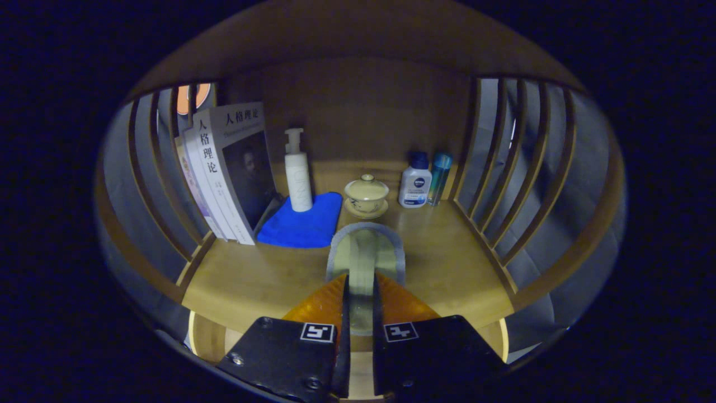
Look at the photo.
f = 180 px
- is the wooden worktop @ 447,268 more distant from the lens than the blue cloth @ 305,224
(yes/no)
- No.
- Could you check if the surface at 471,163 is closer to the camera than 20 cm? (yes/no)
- No.
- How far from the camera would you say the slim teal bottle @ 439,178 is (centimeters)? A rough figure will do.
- Approx. 36 cm.
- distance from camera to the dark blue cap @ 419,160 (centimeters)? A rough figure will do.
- Approx. 32 cm.
